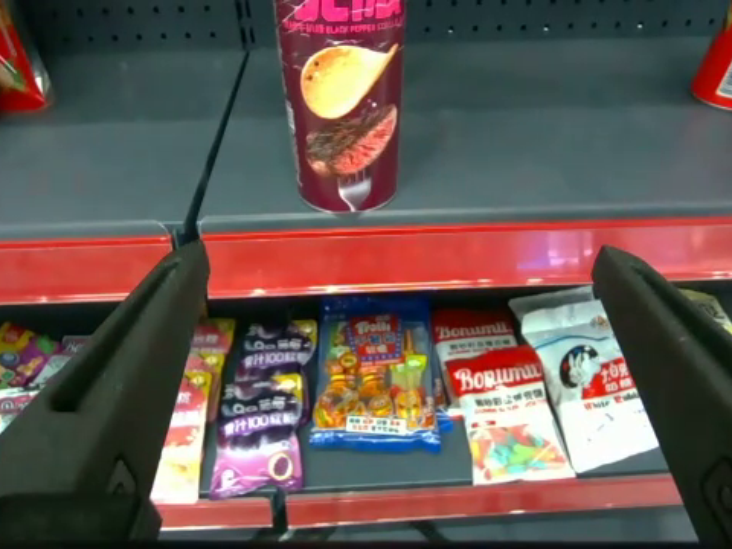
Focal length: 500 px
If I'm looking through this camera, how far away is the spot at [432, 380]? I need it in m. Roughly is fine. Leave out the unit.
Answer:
0.67
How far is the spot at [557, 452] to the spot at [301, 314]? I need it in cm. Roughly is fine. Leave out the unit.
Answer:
40
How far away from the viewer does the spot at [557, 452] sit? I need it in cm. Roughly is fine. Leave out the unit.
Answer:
62
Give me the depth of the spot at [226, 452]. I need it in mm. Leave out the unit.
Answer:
619
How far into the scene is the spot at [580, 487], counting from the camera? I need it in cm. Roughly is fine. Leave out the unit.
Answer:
61
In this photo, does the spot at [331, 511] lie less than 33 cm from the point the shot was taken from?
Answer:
Nope
